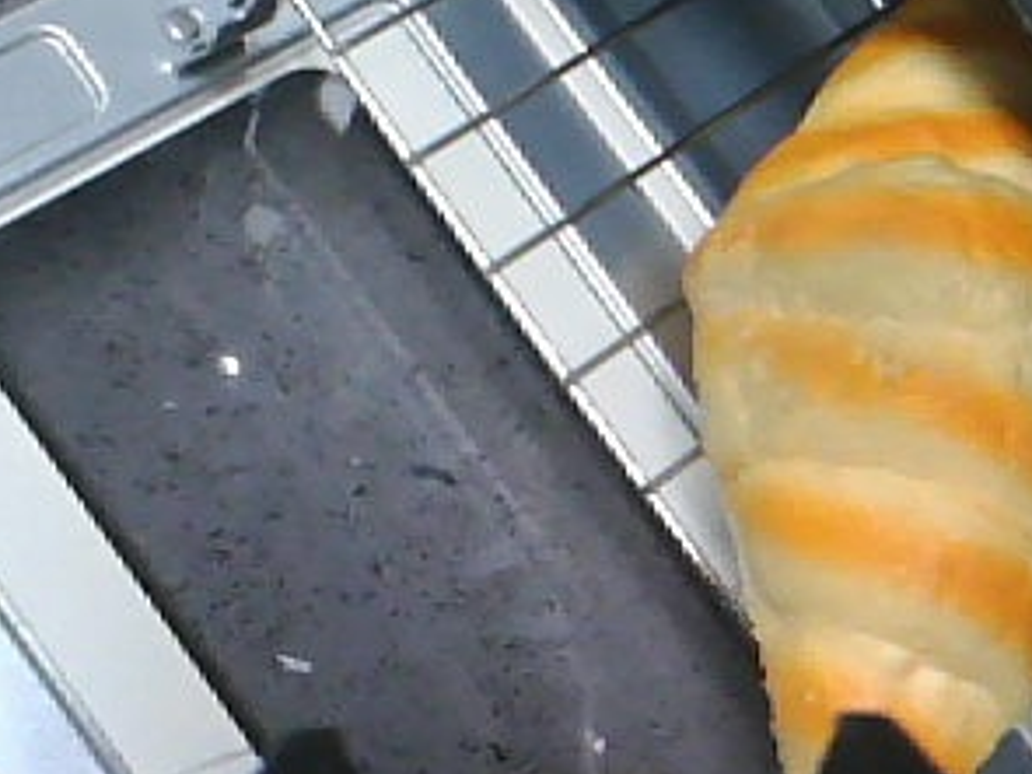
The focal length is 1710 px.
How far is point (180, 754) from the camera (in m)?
0.286
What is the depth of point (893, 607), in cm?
26.7
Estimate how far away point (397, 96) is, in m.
0.333
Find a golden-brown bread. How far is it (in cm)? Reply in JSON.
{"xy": [921, 330], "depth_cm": 26.6}
